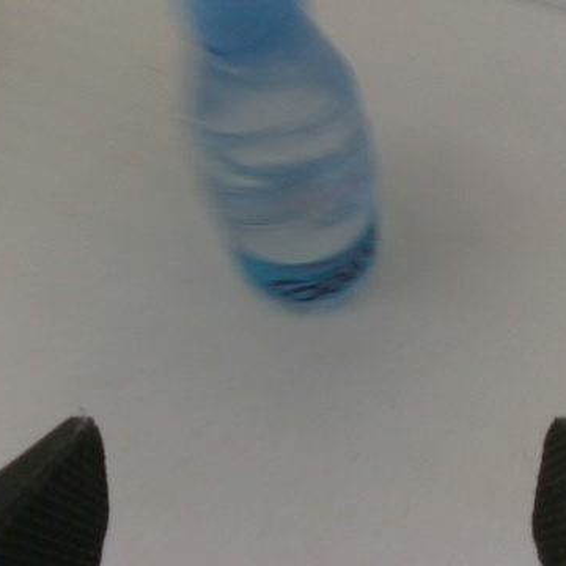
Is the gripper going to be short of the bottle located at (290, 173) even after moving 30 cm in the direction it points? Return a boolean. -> false
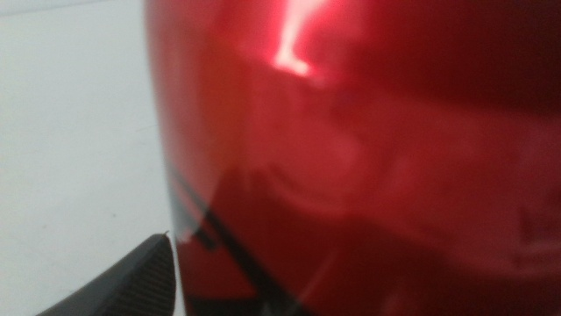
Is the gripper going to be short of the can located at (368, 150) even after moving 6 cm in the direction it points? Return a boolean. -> true
